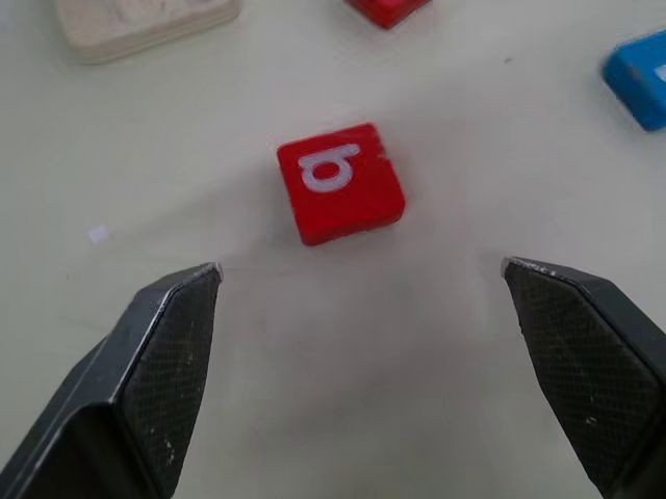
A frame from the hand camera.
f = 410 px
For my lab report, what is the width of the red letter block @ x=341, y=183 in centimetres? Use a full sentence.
The red letter block @ x=341, y=183 is approximately 3.0 centimetres in width.
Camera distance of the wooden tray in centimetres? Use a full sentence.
The depth of the wooden tray is 14.5 centimetres.
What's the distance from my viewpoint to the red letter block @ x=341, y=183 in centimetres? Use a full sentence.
The camera is separated from the red letter block @ x=341, y=183 by 11.6 centimetres.
